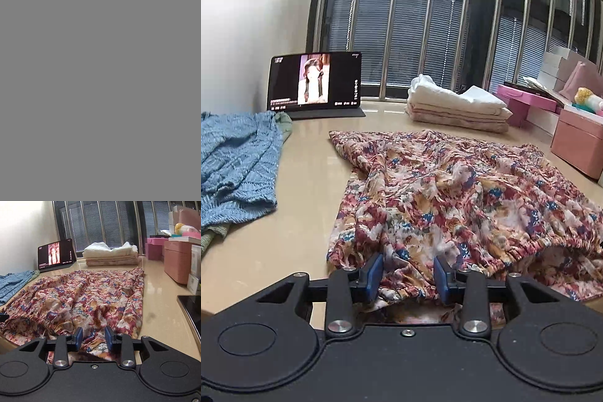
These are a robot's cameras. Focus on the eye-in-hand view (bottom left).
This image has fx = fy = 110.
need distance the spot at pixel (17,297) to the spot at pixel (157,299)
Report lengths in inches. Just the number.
15.0
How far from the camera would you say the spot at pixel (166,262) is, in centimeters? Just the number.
37.6
